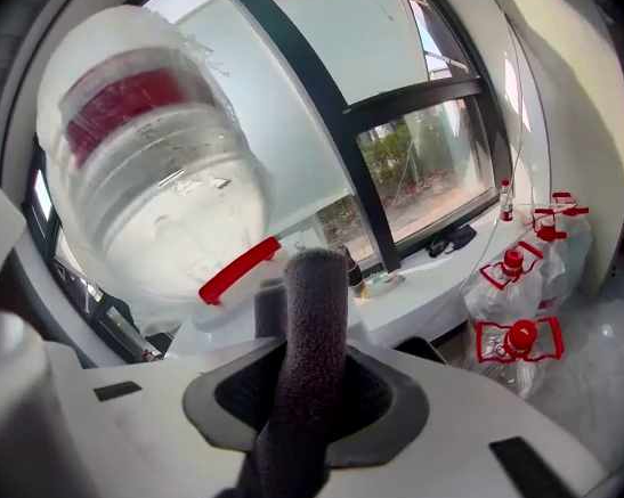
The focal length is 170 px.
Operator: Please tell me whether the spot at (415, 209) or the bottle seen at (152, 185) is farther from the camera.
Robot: The spot at (415, 209)
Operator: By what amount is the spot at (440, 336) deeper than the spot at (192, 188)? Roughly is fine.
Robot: 53 cm
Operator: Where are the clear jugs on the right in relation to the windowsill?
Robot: They are next to the windowsill, at its right end.
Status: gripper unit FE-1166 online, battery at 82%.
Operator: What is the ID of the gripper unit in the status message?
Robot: FE-1166
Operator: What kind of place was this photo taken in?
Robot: It was taken indoors, beside a window with a white sill.
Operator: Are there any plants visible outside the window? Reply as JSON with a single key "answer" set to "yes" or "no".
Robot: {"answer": "yes"}
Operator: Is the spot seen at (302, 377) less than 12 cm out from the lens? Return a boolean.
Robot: True
